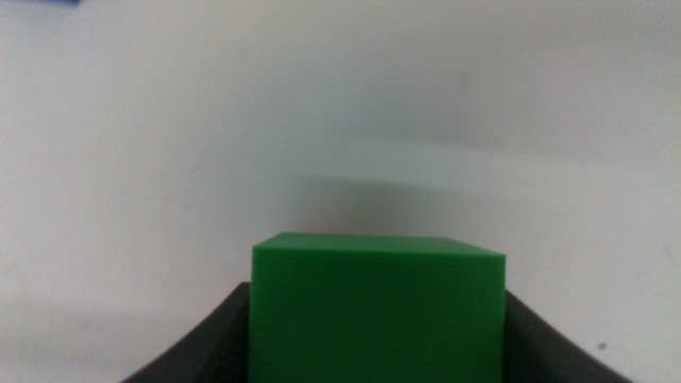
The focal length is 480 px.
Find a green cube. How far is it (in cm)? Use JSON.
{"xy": [377, 307], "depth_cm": 10.6}
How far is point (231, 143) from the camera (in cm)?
23.8
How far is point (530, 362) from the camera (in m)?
0.09
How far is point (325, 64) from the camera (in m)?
0.24
